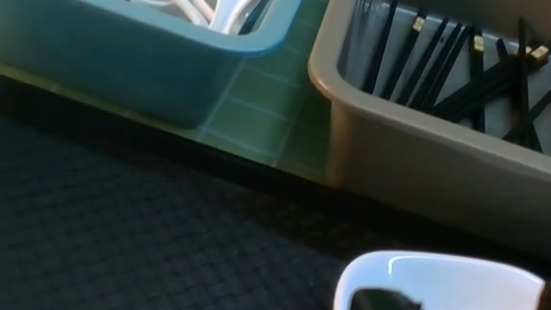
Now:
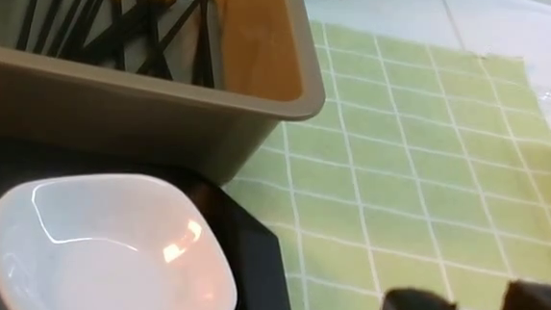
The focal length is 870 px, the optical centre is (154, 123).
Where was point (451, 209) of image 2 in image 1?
out of view
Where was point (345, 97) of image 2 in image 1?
out of view
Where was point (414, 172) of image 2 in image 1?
out of view
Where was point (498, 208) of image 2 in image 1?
out of view
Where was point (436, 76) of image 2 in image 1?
out of view
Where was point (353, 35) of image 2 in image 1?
out of view
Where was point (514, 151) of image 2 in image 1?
out of view
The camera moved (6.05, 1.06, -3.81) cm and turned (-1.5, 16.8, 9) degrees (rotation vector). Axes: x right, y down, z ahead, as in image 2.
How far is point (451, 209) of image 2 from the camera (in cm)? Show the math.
Same point in image 1: out of view, so can't triangulate
Depth ≈ 60.1 cm
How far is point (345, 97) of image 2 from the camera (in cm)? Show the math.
Same point in image 1: out of view, so can't triangulate
Depth ≈ 69.6 cm
